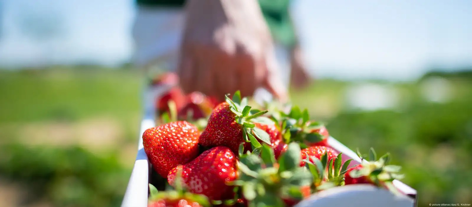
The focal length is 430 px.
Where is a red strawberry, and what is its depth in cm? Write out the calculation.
Pixel: (232, 127)
Edge pixels: (201, 133), (266, 111)
Apparent size = √((266 − 201)² + (133 − 111)²) = 69 px
Real size ≈ 4.5 cm
Depth = focal length × real size ÷ apparent size = 430 × 4.5 ÷ 69 = 28.0 cm
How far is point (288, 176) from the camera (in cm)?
22.6
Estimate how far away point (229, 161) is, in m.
0.261
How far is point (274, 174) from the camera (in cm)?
22.9
